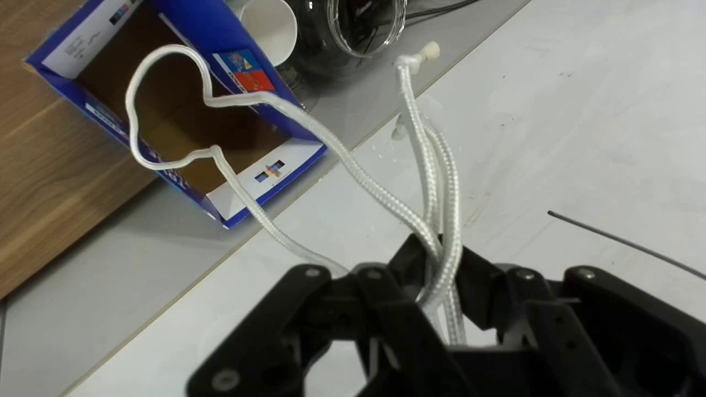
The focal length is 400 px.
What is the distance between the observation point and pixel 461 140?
46.2 centimetres

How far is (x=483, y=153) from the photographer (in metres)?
0.436

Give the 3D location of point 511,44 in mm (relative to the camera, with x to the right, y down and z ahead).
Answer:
(212, -212, 547)

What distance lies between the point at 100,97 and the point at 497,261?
53.7 centimetres

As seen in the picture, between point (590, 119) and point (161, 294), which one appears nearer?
point (590, 119)

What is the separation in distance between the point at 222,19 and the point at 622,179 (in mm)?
392

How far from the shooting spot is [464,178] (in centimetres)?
42.3

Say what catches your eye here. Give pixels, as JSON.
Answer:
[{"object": "bunched white cord", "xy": [380, 193]}]

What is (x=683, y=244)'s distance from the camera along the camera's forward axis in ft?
0.988

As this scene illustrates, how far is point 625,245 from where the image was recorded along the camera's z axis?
31.6 cm

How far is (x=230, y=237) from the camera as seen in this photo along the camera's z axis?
1.679ft

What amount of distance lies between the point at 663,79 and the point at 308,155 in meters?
0.391

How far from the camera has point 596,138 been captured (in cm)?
39.2

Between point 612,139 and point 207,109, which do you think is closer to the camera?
point 612,139

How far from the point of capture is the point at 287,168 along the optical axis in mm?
514

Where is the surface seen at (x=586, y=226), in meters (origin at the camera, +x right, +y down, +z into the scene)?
(0.193, 0.021, 0.337)

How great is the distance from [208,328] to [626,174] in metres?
0.431

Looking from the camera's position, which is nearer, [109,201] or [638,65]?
[638,65]
